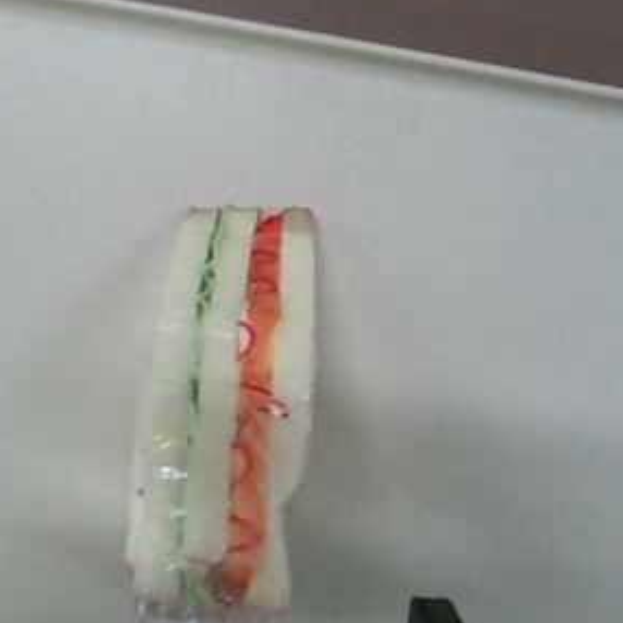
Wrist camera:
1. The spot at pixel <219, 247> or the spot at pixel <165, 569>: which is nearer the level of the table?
The spot at pixel <219, 247>.
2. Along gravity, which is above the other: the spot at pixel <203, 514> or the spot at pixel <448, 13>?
The spot at pixel <203, 514>.
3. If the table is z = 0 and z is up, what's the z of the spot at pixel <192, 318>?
Around 5.1cm.
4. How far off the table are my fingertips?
Around 15.8cm.
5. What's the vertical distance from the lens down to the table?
Around 31.1cm.
